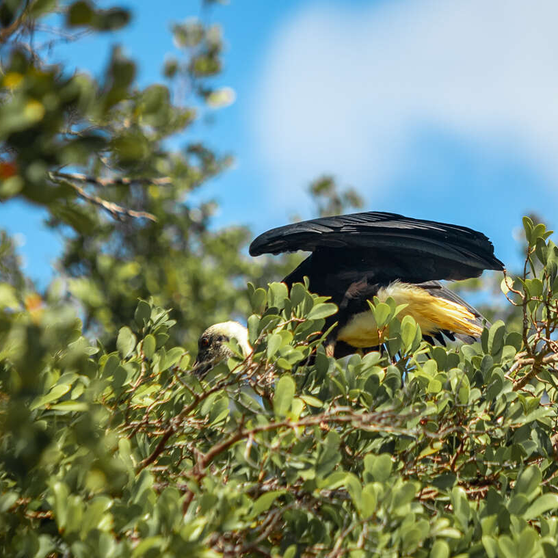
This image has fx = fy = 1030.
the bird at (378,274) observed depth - 1.47 metres
